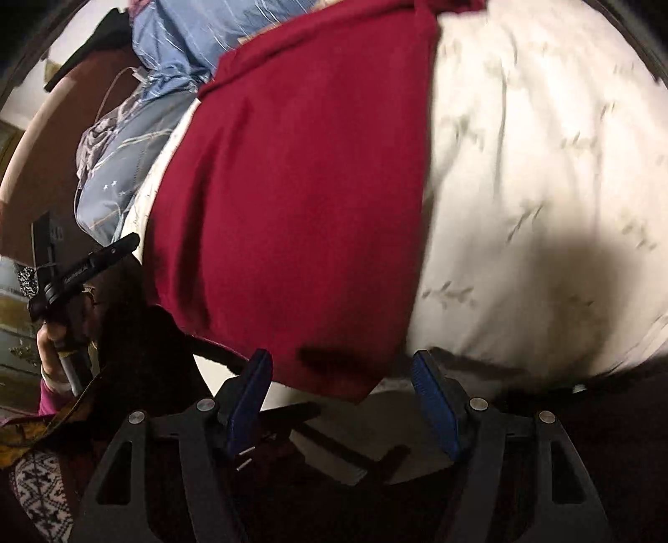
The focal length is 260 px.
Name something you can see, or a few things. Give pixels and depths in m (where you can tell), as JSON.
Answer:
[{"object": "quilt", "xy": [542, 188], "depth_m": 0.077}, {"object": "pale floor", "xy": [334, 430]}]

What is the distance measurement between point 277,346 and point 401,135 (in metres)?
0.134

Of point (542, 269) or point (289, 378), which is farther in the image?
point (289, 378)

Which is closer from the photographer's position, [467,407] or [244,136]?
[467,407]

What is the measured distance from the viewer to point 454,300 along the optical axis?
0.105m

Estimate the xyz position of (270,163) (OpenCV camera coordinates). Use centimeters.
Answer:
(-4.3, -7.9, 15.0)

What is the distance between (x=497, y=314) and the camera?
0.095 metres

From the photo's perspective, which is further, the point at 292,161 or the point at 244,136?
the point at 244,136

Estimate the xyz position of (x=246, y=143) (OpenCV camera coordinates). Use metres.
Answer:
(-0.070, -0.107, 0.166)

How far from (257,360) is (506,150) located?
0.142 meters

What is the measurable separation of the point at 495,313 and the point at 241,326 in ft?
0.474

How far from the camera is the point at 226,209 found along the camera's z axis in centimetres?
16.7

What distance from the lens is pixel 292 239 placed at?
137 mm

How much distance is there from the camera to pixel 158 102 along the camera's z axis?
391 millimetres

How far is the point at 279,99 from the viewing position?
0.515 feet

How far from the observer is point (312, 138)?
13.4cm

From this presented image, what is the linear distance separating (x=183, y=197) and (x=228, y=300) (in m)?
0.113

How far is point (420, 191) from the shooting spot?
108mm
